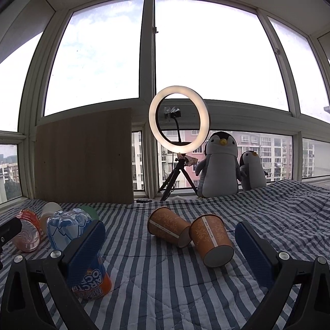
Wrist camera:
Prompt: Between the point at (237, 271) and the striped blanket near (295, 216), what's the distance? No need to be exact.
Response: 28 cm.

Prompt: Compute the depth of the point at (271, 208) in camera coordinates. No need to be exact.
Response: 41 cm.

Prompt: which one closer to camera, the striped blanket near (295, 216) or the point at (143, 192)?
Response: The striped blanket near (295, 216).

Prompt: Report the depth value at the point at (103, 297). No need to be exact.
Response: 15 cm.

Prompt: For this image, is the camera closer to the point at (141, 219) or not, when compared with the point at (112, 98)? Answer yes or no.
Response: Yes.

Prompt: How much distance separates the camera from the point at (237, 271)? No need to be exact.
Response: 19 cm.

Prompt: Give me the range from the camera to the point at (292, 148). No need to be exact.
Response: 74 cm.

